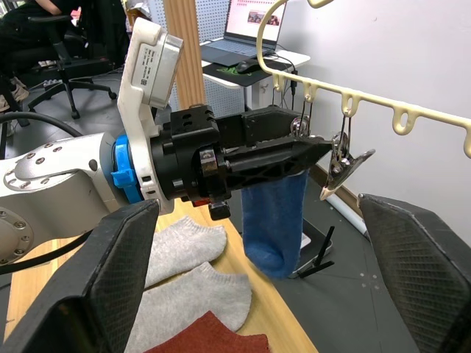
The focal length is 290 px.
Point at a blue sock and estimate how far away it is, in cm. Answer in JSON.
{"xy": [272, 205], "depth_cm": 21.9}
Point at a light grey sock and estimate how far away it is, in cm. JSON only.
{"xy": [187, 244], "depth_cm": 37.0}
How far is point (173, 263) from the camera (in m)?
0.35
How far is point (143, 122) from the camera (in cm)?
16.5
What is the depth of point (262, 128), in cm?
21.0
